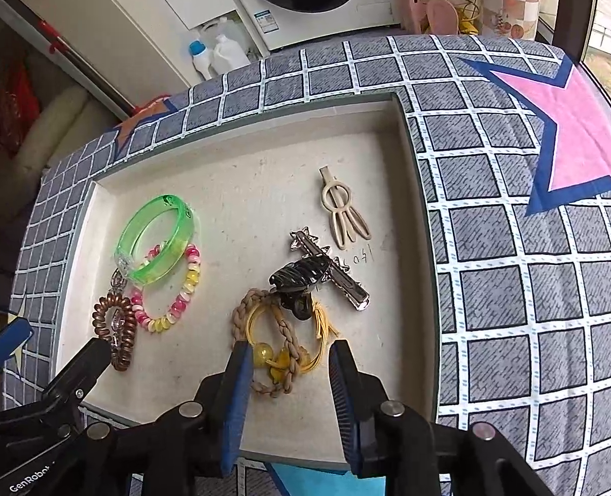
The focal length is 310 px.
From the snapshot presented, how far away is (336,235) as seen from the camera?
18.3 centimetres

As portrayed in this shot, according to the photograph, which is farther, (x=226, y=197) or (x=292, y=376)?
(x=226, y=197)

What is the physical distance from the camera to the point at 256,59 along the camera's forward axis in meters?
1.192

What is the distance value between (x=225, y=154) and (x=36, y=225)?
1.227ft

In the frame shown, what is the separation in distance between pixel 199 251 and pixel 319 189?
0.311ft

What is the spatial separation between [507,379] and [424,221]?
9.6 centimetres

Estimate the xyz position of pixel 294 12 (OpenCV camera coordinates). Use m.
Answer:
(-0.026, -0.933, 0.974)

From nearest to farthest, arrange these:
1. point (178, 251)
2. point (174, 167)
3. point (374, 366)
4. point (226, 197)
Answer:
point (374, 366)
point (178, 251)
point (226, 197)
point (174, 167)

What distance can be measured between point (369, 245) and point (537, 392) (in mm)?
131

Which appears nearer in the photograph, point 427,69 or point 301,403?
point 301,403

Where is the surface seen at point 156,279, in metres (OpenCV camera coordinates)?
(-0.104, 0.021, 0.199)

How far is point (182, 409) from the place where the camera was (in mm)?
72

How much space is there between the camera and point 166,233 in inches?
9.18

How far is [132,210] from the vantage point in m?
0.262

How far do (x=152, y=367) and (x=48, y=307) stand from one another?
210mm

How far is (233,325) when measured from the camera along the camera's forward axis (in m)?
0.184

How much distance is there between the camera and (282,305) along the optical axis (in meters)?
0.172

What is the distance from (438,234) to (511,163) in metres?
0.077

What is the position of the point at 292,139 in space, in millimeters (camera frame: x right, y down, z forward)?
(-9, -80, 221)

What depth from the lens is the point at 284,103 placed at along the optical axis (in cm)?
25.0

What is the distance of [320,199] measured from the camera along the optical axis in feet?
0.653

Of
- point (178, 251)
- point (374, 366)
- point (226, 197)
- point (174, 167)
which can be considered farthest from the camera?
point (174, 167)

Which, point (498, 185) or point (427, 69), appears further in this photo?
point (427, 69)
